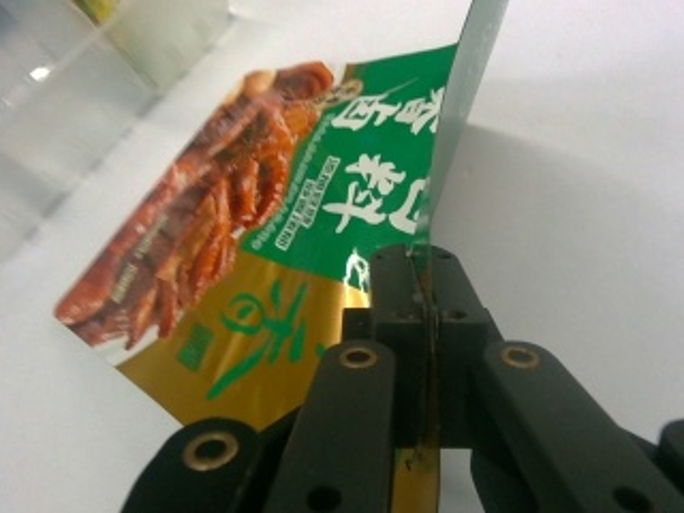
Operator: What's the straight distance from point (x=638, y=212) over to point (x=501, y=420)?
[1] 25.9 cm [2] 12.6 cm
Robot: [2]
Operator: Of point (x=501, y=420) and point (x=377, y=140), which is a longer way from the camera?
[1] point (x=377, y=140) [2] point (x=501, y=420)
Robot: [1]
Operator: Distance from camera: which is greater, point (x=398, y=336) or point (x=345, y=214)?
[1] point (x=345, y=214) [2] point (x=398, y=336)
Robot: [1]
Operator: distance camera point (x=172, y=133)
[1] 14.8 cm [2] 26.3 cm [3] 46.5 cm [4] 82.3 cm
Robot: [2]
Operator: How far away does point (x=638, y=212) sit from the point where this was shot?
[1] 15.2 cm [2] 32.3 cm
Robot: [1]
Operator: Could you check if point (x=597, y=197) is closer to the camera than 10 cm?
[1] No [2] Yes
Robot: [1]
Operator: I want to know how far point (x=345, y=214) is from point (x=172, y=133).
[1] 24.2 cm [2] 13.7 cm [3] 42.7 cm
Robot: [2]
